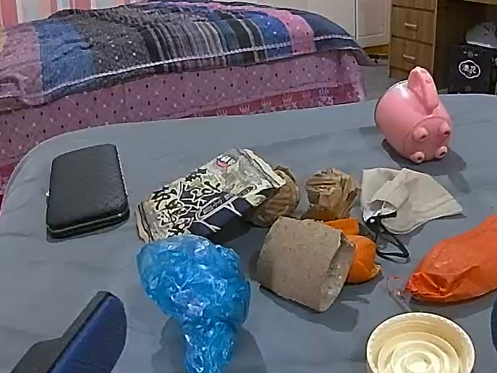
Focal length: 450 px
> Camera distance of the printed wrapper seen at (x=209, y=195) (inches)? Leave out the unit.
14.2
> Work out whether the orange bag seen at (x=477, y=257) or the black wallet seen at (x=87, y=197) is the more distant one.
black wallet
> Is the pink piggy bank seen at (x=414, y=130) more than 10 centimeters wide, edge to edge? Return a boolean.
False
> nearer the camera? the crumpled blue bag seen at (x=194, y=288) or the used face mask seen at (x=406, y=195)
crumpled blue bag
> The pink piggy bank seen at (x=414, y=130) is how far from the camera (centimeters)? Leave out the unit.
45.6
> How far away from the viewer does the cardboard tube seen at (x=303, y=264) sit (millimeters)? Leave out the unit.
286
